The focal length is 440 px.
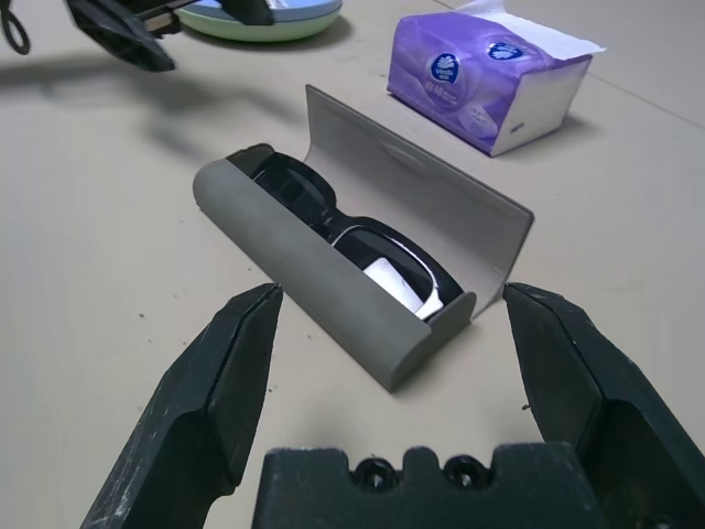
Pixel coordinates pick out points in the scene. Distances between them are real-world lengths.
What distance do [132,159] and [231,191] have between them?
0.093m

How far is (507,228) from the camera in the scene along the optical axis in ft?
0.655

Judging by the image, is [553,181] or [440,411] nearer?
[440,411]

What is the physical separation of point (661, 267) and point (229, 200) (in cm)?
24.3

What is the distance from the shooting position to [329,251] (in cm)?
19.0

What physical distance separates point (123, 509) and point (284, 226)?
0.150m

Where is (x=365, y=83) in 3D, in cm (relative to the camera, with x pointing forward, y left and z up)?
(38.9, -1.7, 16.1)

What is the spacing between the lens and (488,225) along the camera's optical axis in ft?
0.684

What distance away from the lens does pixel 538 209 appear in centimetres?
27.4

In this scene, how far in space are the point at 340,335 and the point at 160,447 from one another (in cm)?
12.0

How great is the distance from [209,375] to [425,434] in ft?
0.348

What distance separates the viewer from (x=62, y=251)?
209mm

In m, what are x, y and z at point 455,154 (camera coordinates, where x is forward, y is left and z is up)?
(0.313, -0.079, 0.078)

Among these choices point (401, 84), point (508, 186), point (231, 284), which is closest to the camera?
point (231, 284)

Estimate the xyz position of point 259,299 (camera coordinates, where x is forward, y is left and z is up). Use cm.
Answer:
(10.8, 2.2, -0.9)

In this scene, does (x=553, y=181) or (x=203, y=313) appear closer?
(x=203, y=313)

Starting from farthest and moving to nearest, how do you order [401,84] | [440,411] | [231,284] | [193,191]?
[401,84] > [193,191] > [231,284] > [440,411]

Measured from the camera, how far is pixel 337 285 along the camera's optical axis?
0.181m

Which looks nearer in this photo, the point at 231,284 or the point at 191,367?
the point at 191,367

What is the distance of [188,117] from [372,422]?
0.257 metres

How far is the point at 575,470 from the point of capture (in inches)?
2.34

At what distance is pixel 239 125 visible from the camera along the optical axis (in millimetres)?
313

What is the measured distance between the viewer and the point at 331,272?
0.603 feet
